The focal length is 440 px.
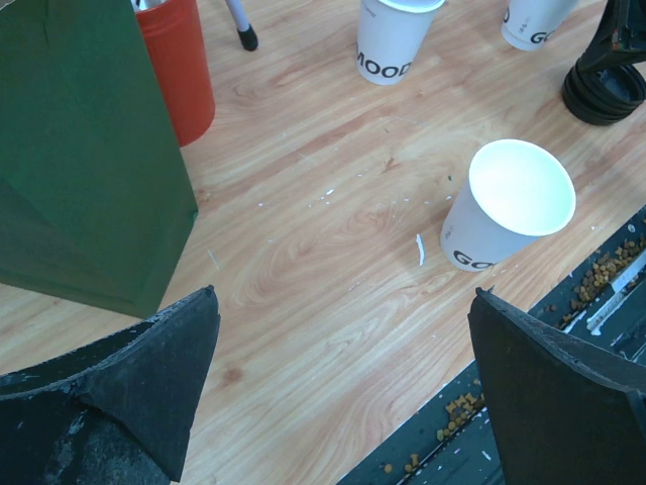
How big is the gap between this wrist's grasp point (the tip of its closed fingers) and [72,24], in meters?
0.155

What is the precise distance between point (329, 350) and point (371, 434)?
3.01 inches

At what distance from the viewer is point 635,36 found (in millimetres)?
401

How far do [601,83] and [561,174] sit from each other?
0.764 feet

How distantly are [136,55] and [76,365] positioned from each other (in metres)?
0.201

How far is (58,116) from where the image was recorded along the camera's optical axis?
18.9 cm

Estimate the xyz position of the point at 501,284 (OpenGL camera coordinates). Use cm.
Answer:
(17.5, -4.1, -41.8)

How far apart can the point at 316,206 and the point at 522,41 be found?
37.4 centimetres

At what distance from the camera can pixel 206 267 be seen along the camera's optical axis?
0.397 metres

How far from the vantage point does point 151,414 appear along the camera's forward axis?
0.324 feet

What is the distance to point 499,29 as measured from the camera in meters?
0.580

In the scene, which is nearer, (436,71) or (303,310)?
(303,310)

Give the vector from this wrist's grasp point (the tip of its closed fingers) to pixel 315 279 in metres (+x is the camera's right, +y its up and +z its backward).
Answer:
(-0.014, -0.015, -0.253)

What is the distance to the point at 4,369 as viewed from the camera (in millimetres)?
346

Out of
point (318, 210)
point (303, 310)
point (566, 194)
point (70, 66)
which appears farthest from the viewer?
point (318, 210)

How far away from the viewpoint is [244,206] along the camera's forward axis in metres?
0.427

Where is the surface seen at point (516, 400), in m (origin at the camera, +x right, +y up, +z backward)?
(0.049, -0.040, -0.106)

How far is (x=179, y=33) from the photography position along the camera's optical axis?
34.8cm

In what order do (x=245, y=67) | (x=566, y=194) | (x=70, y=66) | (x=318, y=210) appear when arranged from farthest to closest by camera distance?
(x=245, y=67) → (x=318, y=210) → (x=566, y=194) → (x=70, y=66)

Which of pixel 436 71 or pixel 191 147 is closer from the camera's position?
pixel 191 147

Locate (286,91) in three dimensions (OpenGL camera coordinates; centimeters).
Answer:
(-4.1, 16.9, -49.3)

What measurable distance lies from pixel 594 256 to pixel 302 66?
38.9 centimetres

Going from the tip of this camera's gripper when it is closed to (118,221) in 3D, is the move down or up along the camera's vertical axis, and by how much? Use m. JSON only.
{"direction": "up", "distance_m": 0.031}

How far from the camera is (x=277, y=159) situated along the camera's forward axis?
45.4 centimetres

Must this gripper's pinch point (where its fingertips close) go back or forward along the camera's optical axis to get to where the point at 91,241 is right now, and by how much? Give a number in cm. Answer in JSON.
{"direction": "forward", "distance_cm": 9.6}

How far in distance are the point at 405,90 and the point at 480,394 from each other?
34.6 centimetres
